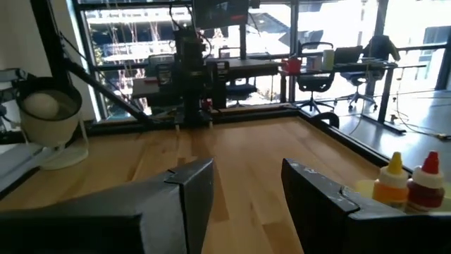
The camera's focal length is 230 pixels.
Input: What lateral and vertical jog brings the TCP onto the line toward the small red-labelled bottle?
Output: 8.3 inches right, 3.8 inches down
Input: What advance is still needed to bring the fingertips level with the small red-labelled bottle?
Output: 4.9 inches
